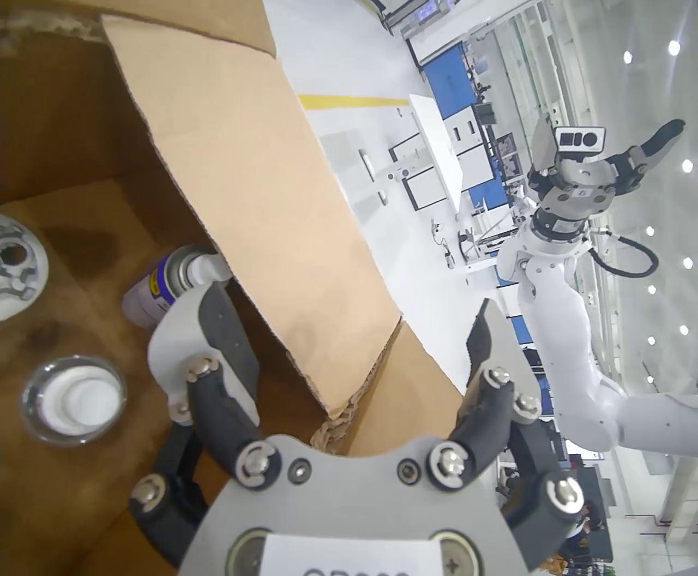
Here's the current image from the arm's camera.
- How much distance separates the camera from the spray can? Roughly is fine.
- 16 centimetres
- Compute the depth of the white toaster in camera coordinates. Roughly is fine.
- can't see any white toaster
